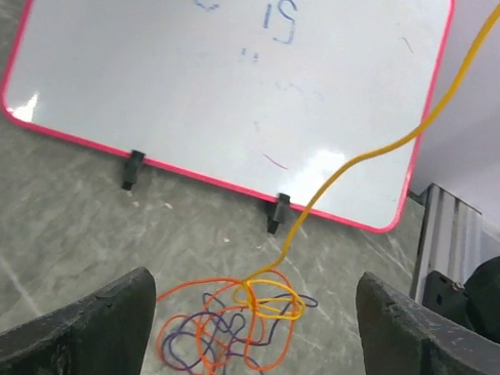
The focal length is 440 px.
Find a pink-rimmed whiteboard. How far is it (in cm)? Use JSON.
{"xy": [253, 79], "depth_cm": 45.2}
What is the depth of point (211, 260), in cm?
42.5
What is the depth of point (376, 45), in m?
0.482
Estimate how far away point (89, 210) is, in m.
0.401
